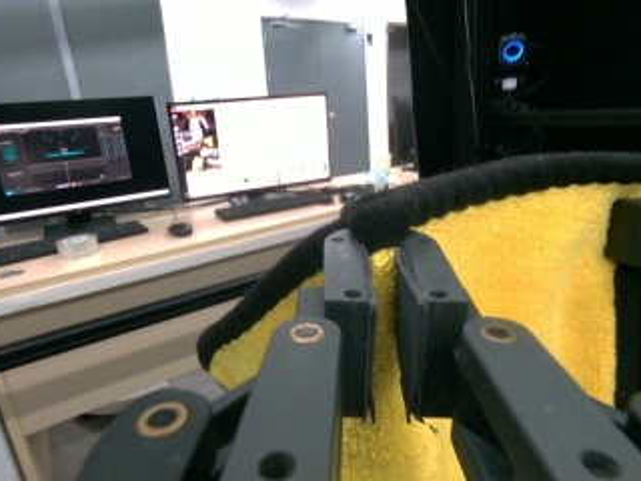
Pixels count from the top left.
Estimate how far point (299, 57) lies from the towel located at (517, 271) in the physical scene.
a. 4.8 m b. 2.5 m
a

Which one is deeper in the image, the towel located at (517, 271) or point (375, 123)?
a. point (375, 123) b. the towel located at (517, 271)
a

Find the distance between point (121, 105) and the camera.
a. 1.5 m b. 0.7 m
a

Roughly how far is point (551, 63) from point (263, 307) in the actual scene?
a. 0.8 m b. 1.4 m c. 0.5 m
b

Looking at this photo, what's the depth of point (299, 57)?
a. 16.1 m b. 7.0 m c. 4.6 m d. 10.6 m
c

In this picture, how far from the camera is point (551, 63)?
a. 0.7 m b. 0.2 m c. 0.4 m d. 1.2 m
d

